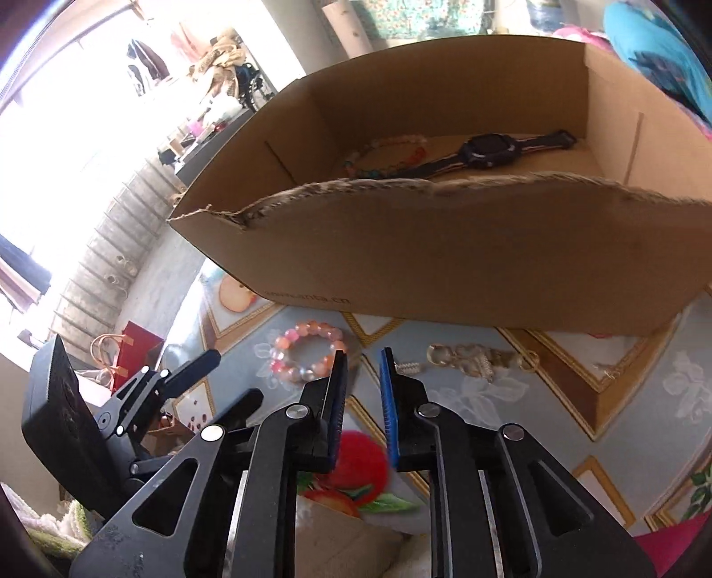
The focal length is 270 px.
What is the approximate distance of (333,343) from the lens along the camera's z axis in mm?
177

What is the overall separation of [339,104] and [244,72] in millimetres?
1979

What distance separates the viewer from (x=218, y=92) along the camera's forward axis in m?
1.30

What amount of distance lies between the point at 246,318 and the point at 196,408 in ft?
0.32

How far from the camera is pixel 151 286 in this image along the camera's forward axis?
57.53 inches

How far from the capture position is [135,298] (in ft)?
5.04

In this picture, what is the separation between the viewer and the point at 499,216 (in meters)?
0.07

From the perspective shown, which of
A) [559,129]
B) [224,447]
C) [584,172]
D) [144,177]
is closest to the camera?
[224,447]

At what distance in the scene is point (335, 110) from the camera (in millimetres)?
258

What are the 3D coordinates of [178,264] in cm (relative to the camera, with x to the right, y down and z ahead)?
(-113.8, -17.4, 139.4)

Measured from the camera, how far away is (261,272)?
6.35 inches

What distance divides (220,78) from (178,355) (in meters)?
2.02

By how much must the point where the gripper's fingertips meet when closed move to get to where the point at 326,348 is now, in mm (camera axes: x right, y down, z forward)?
(-26, 0, 48)

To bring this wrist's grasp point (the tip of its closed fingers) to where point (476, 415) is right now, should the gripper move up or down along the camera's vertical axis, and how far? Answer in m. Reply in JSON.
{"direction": "down", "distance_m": 0.027}

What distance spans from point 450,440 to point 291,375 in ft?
0.44

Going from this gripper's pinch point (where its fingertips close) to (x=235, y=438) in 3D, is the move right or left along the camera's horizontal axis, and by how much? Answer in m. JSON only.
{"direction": "left", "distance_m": 0.041}

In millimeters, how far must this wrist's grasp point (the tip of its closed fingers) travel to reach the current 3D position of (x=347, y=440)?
52

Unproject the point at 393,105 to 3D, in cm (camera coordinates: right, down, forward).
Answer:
(3.0, -19.5, 23.6)

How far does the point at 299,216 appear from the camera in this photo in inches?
3.86

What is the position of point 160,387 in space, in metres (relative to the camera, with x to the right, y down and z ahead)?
(-0.157, 0.073, 0.159)

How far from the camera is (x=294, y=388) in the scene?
0.17 meters

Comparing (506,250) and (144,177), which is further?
(144,177)

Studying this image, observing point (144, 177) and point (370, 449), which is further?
point (144, 177)

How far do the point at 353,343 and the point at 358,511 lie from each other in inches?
4.14

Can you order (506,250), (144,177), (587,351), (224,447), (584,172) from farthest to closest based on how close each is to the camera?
(144,177)
(584,172)
(587,351)
(506,250)
(224,447)

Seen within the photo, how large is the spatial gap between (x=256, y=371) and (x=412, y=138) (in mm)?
270

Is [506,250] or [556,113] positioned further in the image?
[556,113]
